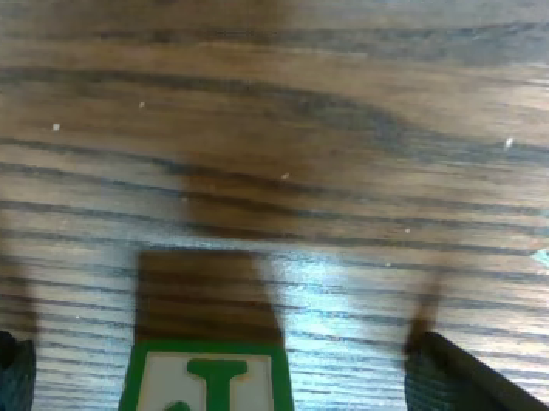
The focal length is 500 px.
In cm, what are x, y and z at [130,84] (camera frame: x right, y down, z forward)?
(-2.2, -1.9, 7.4)

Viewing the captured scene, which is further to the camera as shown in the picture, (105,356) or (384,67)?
(105,356)

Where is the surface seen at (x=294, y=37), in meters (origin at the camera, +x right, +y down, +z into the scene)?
(0.003, -0.024, 0.073)

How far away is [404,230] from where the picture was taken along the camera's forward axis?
0.090 meters

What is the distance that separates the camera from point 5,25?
6.8 centimetres

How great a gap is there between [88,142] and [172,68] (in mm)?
19

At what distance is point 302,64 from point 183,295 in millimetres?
47

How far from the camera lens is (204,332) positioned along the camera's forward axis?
0.321ft

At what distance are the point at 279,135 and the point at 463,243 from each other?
0.125 feet

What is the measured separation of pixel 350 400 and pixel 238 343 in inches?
1.11

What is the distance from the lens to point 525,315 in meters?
0.101

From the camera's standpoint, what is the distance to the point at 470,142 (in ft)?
0.274

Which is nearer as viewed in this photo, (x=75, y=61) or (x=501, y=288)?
(x=75, y=61)

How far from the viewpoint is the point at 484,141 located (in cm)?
8.4

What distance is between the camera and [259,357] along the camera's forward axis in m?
0.095

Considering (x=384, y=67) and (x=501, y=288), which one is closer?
(x=384, y=67)

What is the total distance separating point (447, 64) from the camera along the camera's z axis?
7.7 cm

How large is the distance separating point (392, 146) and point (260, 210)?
0.077 ft

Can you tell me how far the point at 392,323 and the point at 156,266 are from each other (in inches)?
1.79

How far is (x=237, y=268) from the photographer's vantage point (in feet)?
0.300

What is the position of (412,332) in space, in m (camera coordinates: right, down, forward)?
(0.026, 0.024, 0.101)
